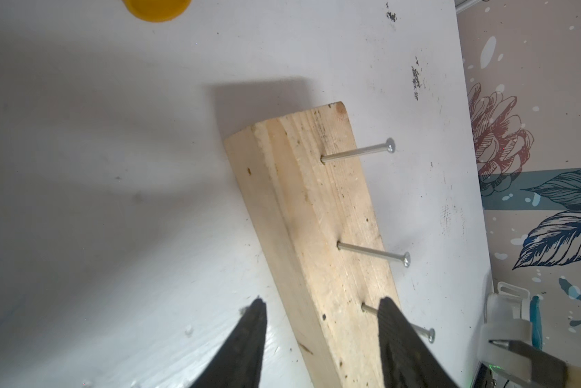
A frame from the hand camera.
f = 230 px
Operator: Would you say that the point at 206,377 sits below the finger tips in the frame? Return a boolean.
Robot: true
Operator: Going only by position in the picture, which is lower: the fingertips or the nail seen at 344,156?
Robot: the fingertips
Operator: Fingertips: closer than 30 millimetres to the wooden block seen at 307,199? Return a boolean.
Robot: false
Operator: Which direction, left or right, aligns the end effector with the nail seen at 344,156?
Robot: right
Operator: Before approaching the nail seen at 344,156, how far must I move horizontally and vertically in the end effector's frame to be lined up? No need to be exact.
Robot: 1 centimetre to the right, 3 centimetres up
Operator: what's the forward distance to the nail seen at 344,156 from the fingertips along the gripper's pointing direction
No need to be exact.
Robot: ~7 centimetres
